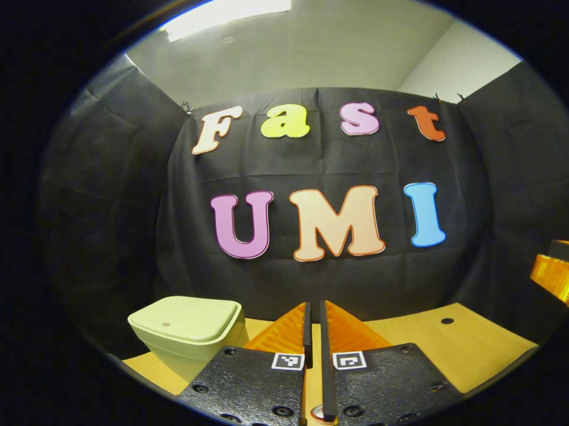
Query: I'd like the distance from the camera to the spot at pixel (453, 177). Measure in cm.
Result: 55.9
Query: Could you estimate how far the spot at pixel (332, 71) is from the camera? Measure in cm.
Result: 144.6
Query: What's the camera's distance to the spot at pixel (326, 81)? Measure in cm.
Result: 161.9
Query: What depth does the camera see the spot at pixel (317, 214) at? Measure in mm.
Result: 690
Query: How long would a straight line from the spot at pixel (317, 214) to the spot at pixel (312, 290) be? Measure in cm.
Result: 34.0
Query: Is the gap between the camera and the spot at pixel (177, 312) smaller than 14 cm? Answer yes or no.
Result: no
